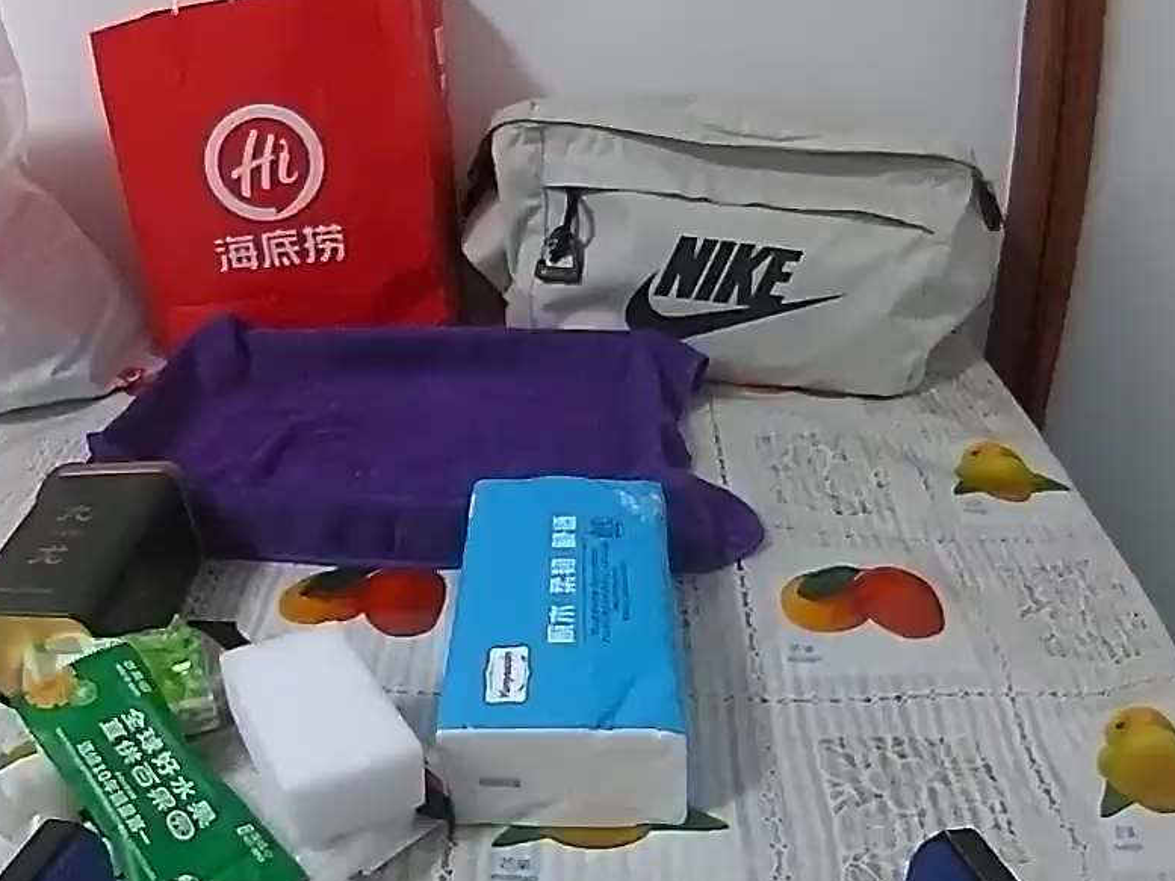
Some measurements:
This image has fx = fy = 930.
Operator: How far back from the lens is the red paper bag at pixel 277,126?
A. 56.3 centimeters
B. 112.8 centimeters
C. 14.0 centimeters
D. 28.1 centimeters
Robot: A.
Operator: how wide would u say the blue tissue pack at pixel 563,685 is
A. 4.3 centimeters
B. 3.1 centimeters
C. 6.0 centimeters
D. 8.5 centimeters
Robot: D.
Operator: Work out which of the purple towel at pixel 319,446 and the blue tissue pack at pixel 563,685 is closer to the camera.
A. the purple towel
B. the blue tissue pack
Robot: B.
